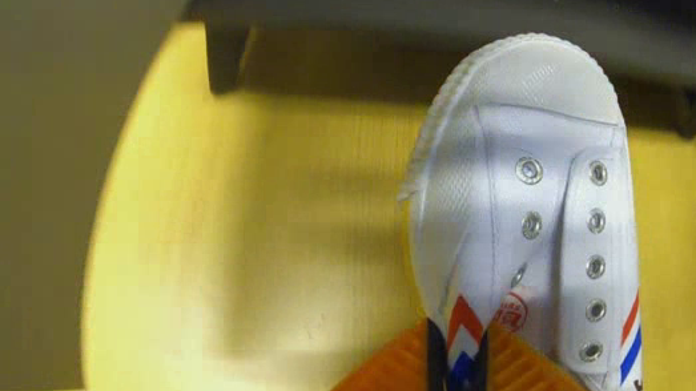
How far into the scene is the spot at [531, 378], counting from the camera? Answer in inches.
3.9in or so.
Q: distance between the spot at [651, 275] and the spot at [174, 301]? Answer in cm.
approx 35.7cm
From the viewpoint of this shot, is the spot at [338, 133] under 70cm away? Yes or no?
Yes.
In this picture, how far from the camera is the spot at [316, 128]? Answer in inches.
The depth is 11.8in.
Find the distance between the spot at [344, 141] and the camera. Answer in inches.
It's 11.7in away.
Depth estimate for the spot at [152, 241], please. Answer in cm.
26.6cm.
